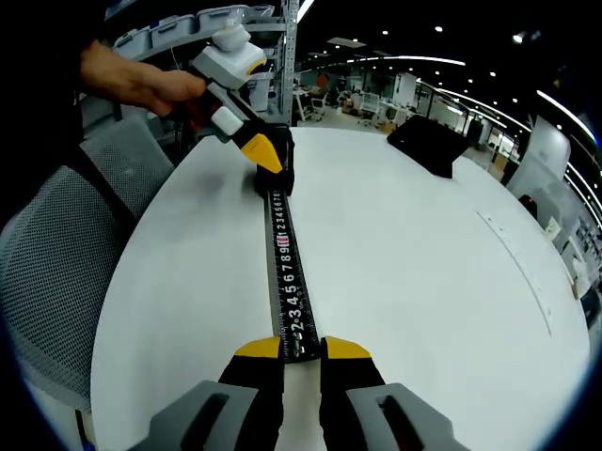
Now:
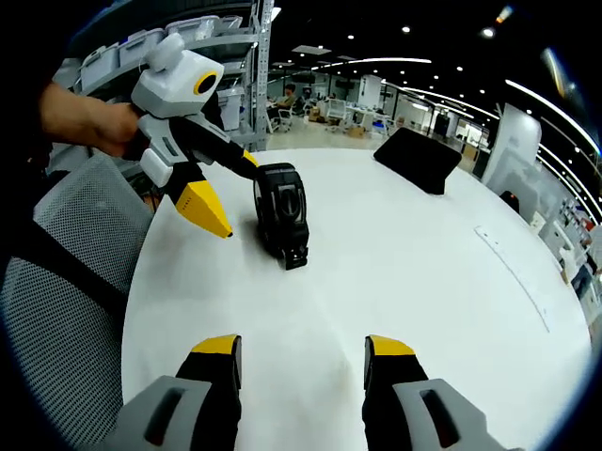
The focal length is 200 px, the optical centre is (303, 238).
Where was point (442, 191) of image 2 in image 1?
[450, 175]
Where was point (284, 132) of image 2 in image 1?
[316, 121]
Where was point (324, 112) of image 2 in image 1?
[358, 105]
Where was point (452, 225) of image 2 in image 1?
[454, 204]
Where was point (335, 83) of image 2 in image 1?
[370, 77]
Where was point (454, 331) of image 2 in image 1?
[432, 293]
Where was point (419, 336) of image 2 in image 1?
[387, 286]
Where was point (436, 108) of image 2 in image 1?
[471, 113]
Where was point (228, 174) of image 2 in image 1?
hidden
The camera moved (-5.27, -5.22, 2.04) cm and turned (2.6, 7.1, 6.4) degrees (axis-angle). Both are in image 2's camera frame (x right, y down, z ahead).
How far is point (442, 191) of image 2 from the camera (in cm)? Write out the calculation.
In image 1: (450, 175)
Lens distortion: too large to triangulate
Depth ~ 39.6 cm
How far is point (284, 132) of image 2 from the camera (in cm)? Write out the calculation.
In image 1: (316, 121)
Lens distortion: too large to triangulate
Depth ~ 345.6 cm
